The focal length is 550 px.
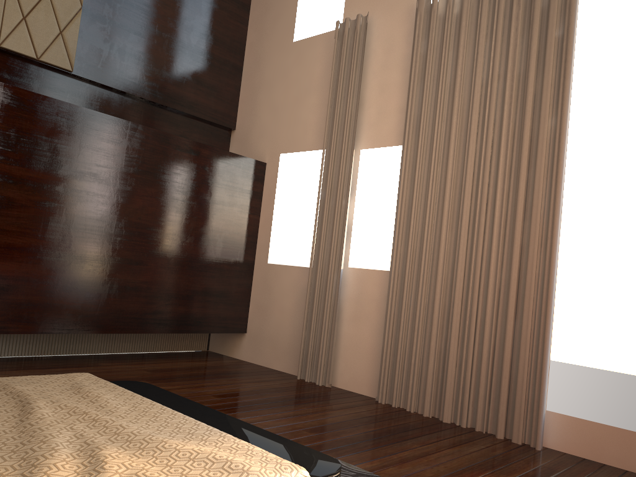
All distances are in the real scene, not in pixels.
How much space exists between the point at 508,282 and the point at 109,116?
11.1 feet

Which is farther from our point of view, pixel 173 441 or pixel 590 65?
pixel 590 65

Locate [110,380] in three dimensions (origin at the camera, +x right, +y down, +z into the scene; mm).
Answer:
(-1552, 1060, 4114)

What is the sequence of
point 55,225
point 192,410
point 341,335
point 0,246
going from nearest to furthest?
point 192,410, point 0,246, point 55,225, point 341,335

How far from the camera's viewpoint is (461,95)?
4.22 meters

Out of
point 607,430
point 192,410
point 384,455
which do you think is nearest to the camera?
point 192,410

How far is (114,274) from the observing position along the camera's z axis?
4590 millimetres

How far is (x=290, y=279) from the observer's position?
5.34 metres

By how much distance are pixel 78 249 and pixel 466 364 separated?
309 cm

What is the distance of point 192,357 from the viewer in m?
5.50

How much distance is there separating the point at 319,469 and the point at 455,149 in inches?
118

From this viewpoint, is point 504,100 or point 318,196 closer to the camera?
point 504,100

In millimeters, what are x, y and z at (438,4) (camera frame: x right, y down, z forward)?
(983, -1917, 4503)

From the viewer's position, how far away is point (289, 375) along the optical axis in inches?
201

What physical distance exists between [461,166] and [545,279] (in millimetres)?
1084

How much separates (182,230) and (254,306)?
44.6 inches

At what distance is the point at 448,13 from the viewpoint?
14.3ft

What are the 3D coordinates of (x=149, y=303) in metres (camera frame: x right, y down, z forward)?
(-1.48, 0.57, 4.84)

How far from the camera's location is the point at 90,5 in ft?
16.3

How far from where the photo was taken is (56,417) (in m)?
1.81

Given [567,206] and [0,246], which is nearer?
[0,246]

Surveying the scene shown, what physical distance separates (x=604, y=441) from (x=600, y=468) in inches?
7.3

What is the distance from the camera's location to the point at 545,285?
362cm
